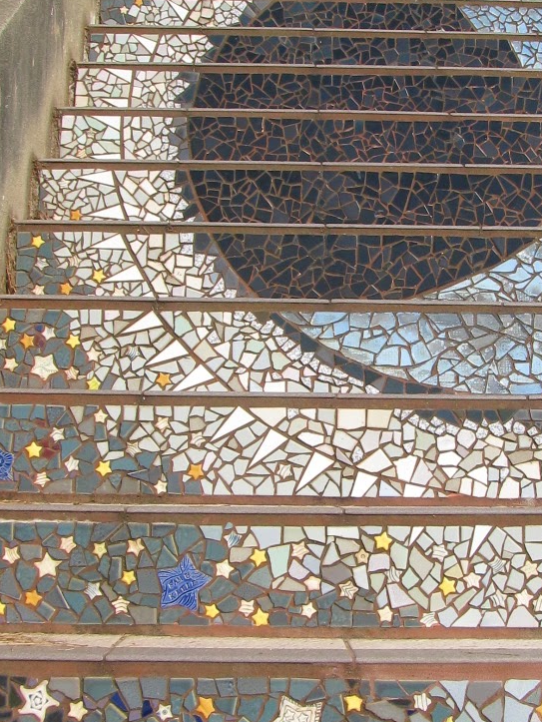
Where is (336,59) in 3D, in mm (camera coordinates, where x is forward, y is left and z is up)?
(4147, -221, 1013)

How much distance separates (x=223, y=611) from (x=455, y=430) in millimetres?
660

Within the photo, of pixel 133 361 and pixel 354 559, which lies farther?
pixel 133 361

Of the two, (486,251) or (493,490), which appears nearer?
(493,490)

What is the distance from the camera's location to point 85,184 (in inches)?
138

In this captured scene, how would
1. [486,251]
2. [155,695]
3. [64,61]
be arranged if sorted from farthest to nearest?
[64,61], [486,251], [155,695]

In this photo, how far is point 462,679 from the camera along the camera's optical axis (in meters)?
2.25

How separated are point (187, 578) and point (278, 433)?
0.41 meters

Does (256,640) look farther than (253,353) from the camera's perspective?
No

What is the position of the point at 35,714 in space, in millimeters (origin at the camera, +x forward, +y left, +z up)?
(2225, 399, -596)

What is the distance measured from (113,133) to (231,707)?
6.42 feet

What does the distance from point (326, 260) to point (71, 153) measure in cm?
91

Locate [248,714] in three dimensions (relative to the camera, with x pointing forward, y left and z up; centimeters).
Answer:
(224, 4, -60)

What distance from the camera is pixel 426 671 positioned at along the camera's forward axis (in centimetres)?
225

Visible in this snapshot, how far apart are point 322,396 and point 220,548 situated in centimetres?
46

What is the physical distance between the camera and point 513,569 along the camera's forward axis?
8.26ft

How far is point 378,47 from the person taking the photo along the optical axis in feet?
13.8

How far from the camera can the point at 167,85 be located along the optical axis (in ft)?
12.8

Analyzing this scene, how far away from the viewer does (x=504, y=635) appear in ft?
8.16

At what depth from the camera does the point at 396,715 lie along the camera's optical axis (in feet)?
7.35

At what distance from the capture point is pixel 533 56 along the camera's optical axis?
420 cm

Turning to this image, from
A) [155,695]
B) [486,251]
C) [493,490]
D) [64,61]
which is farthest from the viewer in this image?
[64,61]

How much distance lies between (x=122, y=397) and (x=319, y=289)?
2.07 ft
